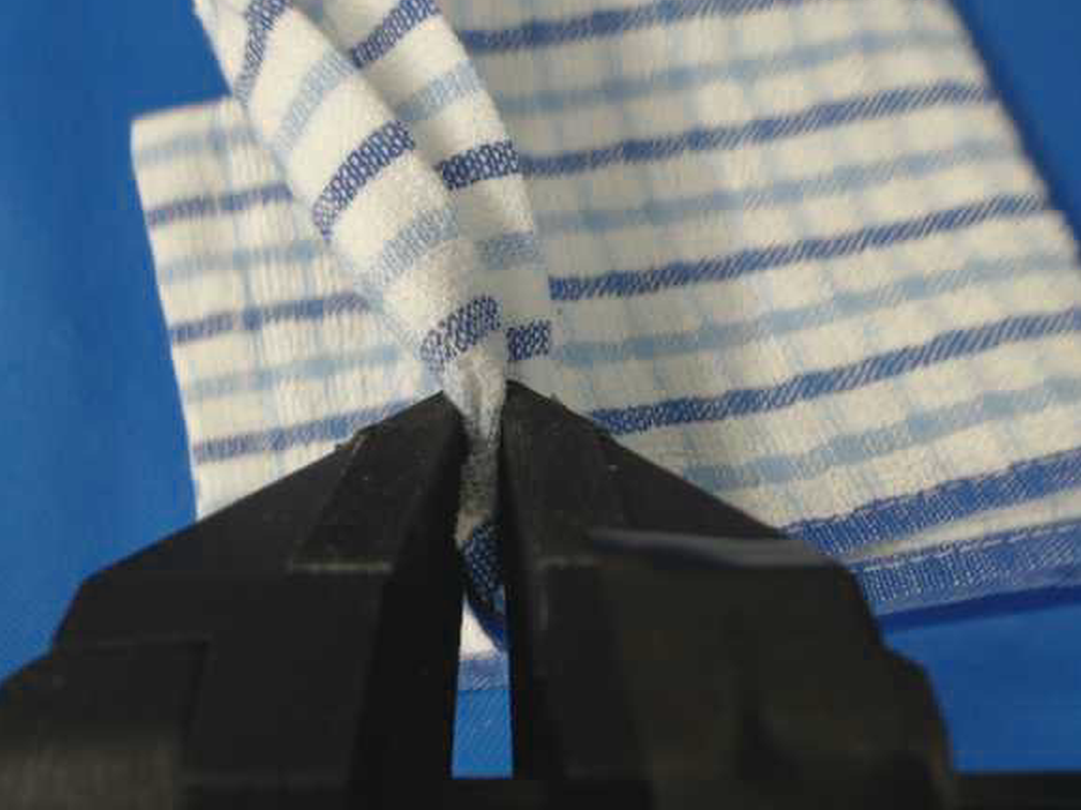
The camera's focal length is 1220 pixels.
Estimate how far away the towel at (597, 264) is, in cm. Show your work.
Real size ≈ 19.0 cm
Opposite edges: (156, 264), (1080, 264)
Apparent size = 1080 - 156 = 924 px
Distance = focal length × real size / apparent size = 1220 × 19.0 / 924 = 25.1 cm
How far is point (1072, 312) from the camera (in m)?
0.24
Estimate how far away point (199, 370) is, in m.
0.25
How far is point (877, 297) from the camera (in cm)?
24.4
